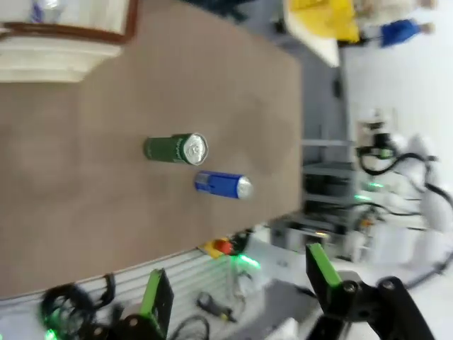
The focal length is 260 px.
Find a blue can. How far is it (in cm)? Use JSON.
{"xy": [223, 184], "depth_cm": 55.5}
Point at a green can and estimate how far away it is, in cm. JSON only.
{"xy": [173, 149], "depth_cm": 42.9}
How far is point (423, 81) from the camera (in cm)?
277.2
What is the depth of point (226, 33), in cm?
65.7
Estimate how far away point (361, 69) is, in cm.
342.6
